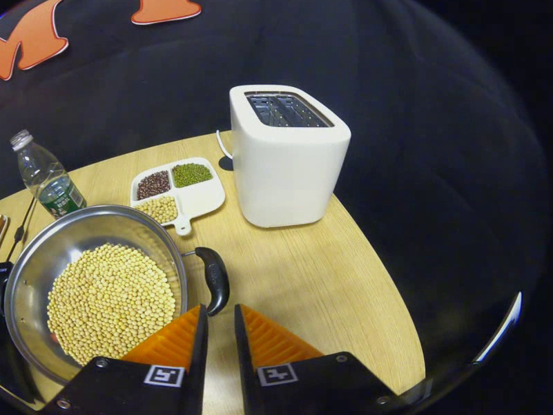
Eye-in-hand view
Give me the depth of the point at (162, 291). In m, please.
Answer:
Somewhere near 0.213 m.
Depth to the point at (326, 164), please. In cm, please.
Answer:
Approximately 23.3 cm.
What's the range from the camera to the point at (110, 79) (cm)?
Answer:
30.7 cm, roughly.
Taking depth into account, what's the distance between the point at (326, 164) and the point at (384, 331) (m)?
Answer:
Looks like 0.231 m.
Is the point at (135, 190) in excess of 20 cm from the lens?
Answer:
Yes
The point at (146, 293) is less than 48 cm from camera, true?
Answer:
Yes
